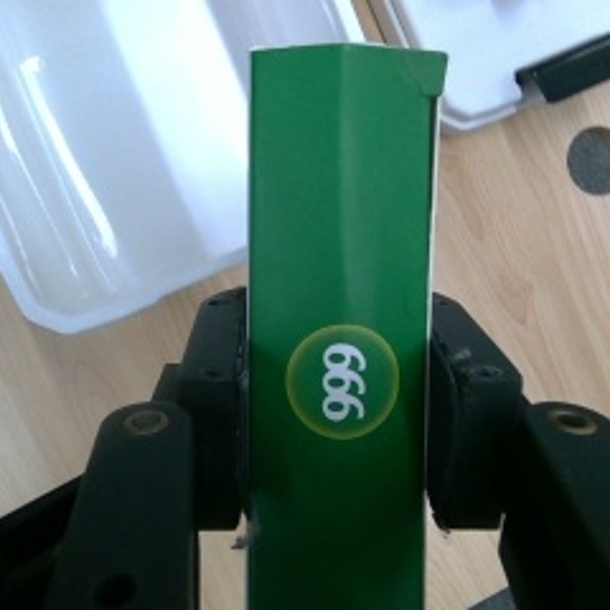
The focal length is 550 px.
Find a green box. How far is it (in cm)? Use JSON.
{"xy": [344, 95], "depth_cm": 8.0}
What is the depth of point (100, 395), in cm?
35.3
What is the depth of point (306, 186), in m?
0.082
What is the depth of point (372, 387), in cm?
8.4
